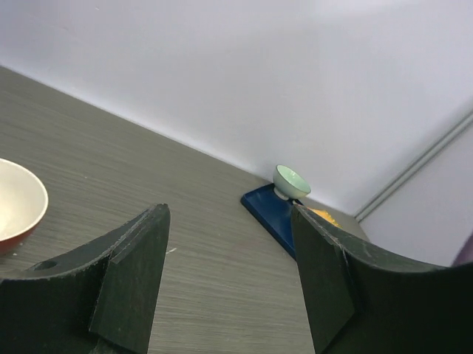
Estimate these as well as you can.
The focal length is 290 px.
### Figure out whether the red bowl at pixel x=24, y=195 lies left or right of the hand. Reply in plain English.
Relative to the gripper, the red bowl is on the left.

### Find the distance between the red bowl and the camera. Reply in plain English.
Seen from the camera, the red bowl lies at a depth of 30.9 cm.

